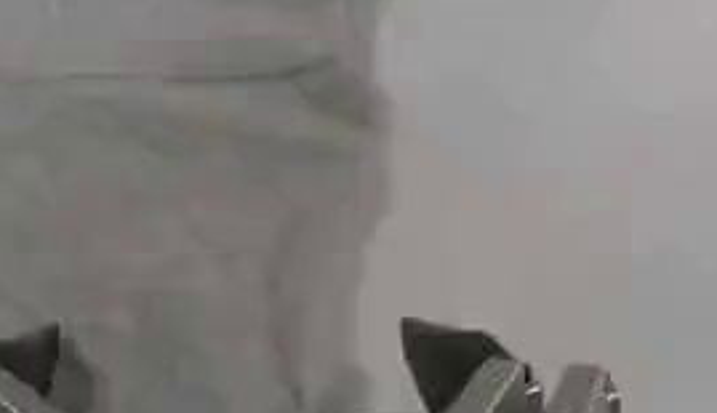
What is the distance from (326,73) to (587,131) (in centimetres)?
9.9

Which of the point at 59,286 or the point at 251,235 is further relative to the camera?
the point at 251,235

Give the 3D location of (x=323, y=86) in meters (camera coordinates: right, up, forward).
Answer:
(-0.014, 0.044, 0.327)

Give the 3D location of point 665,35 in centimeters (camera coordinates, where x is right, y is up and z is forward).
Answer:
(13.1, 7.5, 40.7)

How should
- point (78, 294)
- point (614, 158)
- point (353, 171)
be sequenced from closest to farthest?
point (78, 294), point (353, 171), point (614, 158)

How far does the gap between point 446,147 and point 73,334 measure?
0.489ft

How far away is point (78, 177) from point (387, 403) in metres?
0.115

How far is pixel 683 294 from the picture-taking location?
292 millimetres

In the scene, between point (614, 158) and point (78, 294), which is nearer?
point (78, 294)

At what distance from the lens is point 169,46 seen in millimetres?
325

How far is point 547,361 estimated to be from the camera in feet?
0.853

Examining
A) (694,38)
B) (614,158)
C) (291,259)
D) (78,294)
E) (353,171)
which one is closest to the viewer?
(78,294)

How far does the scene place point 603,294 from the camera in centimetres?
28.4

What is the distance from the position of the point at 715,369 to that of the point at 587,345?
0.037 metres

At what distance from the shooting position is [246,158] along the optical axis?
29.0 centimetres

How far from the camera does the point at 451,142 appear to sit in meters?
0.321

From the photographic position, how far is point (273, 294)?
0.253m

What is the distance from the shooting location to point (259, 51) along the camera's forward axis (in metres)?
0.333

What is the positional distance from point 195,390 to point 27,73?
0.456ft

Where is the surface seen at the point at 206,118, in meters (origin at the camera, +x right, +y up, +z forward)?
(-0.053, 0.030, 0.300)

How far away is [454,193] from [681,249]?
75mm

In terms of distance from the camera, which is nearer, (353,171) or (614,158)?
(353,171)

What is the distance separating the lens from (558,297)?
27.8 cm
